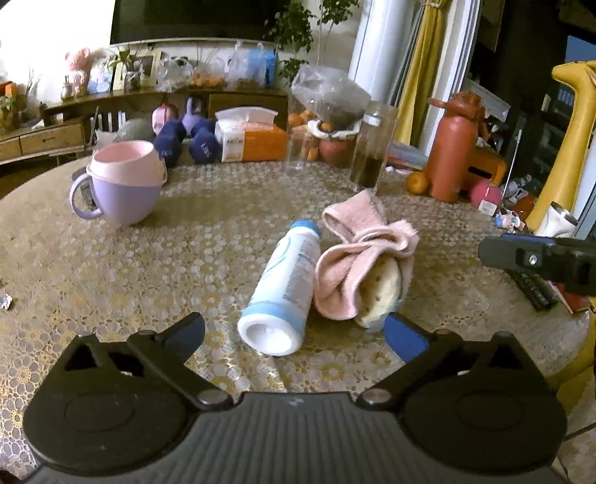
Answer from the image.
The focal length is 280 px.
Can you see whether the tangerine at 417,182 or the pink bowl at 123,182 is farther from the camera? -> The tangerine.
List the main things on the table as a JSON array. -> ["white and blue bottle", "pink towel", "purple mug", "pink cup or bowl", "dumbbells", "tissue pack", "orange flask", "clear container", "orange fruit"]
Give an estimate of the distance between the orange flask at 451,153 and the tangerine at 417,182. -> 4.3 inches.
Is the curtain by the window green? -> No, it's yellow.
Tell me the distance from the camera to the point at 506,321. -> 12.0 inches.
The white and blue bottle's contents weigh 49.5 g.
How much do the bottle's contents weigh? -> 49.5 g
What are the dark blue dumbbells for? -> Strength exercise
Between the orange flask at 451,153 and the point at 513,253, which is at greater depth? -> The orange flask at 451,153.
